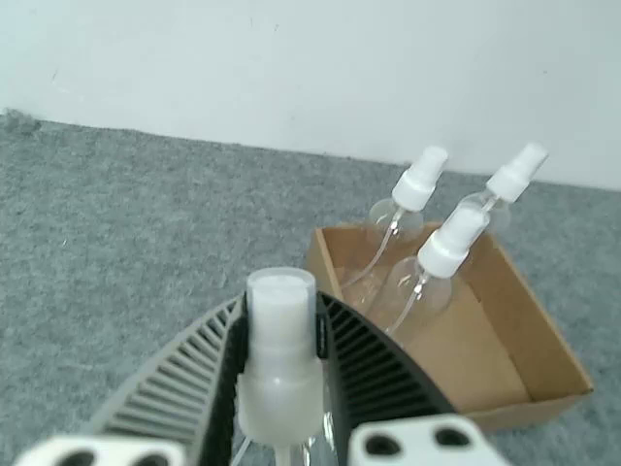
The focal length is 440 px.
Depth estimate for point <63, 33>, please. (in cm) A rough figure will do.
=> 40 centimeters
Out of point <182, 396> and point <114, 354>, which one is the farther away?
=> Point <114, 354>
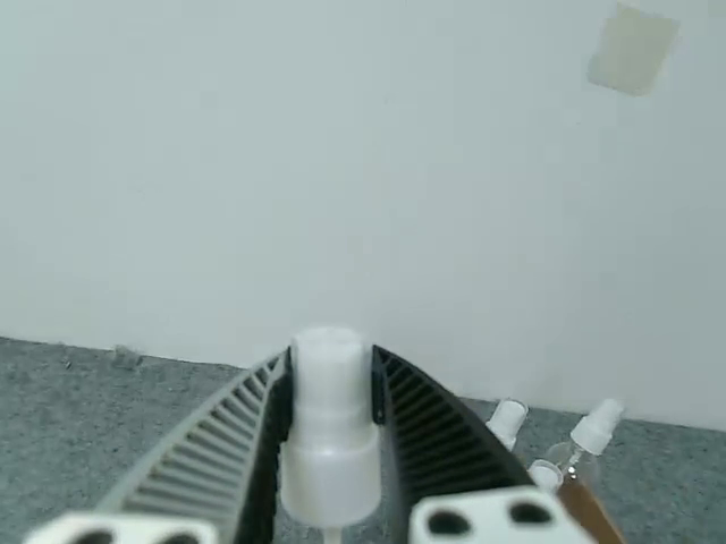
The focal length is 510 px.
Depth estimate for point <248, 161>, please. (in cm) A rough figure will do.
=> 52 centimeters
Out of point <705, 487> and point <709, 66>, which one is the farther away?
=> Point <705, 487>
